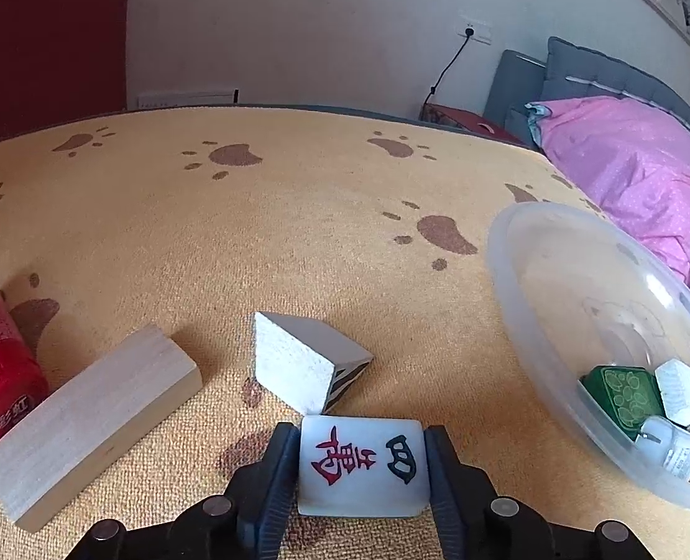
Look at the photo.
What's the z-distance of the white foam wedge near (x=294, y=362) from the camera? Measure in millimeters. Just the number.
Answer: 112
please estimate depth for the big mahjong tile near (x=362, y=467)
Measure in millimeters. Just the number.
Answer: 100
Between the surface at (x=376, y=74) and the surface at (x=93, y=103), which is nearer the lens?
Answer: surface at (x=93, y=103)
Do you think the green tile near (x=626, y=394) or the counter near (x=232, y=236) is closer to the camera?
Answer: green tile
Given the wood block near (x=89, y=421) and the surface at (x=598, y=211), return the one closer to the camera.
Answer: wood block near (x=89, y=421)
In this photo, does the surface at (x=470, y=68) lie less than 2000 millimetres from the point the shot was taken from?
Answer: yep
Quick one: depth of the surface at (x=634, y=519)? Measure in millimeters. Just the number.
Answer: 110
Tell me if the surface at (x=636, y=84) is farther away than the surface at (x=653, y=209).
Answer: yep
